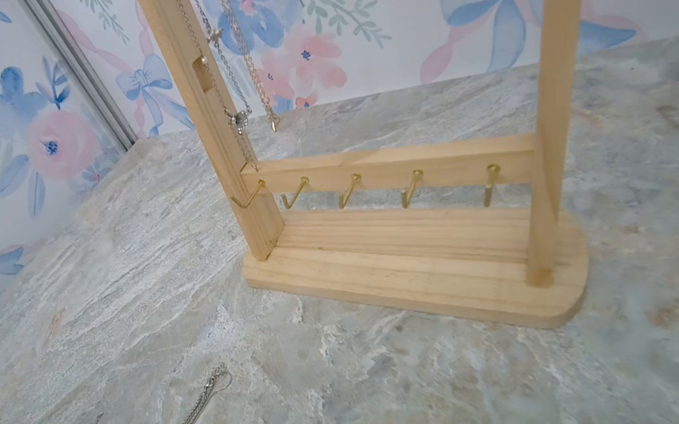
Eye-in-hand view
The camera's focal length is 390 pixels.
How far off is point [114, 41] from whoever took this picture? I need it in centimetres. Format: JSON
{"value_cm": 64.0}
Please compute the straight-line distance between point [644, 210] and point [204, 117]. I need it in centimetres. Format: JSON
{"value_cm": 30.4}
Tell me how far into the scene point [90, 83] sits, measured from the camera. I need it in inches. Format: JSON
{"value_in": 27.3}
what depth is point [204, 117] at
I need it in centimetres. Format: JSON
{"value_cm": 28.2}
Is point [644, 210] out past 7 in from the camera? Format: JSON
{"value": true}
